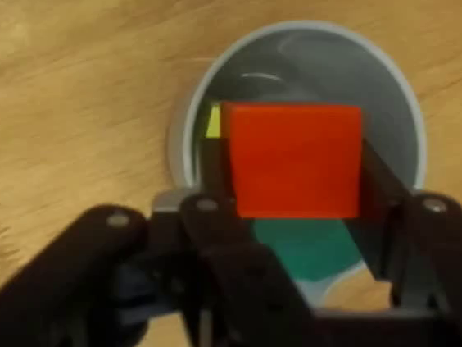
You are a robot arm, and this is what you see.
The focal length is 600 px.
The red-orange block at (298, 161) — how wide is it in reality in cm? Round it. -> 4 cm
